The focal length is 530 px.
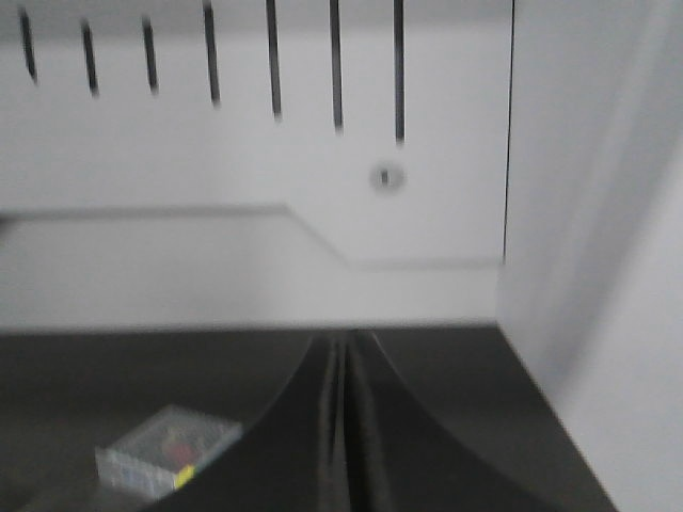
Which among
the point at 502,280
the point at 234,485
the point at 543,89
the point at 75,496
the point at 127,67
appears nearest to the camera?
the point at 234,485

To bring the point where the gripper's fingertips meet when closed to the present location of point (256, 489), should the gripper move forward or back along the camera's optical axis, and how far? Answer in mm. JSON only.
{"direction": "back", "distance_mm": 58}

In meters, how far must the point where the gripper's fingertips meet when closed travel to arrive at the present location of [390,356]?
0.738

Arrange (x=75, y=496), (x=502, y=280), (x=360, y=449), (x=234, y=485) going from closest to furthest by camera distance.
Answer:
(x=234, y=485) < (x=360, y=449) < (x=75, y=496) < (x=502, y=280)

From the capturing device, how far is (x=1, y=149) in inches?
34.87

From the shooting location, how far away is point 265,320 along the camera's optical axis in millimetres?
999

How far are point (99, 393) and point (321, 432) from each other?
793mm

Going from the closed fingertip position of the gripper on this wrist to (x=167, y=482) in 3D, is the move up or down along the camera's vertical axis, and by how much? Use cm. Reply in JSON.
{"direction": "down", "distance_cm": 21.7}

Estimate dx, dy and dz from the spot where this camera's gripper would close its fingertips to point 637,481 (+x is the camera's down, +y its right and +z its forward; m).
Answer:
(0.184, 0.261, 0.348)

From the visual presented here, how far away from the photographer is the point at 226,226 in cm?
94.5

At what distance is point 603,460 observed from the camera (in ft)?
1.770

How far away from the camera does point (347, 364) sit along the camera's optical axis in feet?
0.335

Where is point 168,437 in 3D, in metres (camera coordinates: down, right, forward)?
(0.220, -0.191, 0.587)

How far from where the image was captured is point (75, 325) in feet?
3.315

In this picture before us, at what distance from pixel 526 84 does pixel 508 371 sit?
0.420m

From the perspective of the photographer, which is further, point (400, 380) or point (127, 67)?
point (127, 67)

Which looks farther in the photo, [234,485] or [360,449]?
[360,449]

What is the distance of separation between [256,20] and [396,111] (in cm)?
25.8

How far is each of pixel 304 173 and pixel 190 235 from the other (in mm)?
247

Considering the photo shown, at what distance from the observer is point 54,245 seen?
0.976 m

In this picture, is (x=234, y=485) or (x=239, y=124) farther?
(x=239, y=124)

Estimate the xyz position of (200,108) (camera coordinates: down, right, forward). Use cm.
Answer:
(-21.2, -22.8, 85.7)

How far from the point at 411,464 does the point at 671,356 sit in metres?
0.434

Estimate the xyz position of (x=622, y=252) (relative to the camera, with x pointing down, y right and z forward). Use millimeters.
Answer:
(13, 262, 496)

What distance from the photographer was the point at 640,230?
18.29 inches

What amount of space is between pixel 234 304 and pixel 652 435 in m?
0.720

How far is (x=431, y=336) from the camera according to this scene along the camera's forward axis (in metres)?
0.904
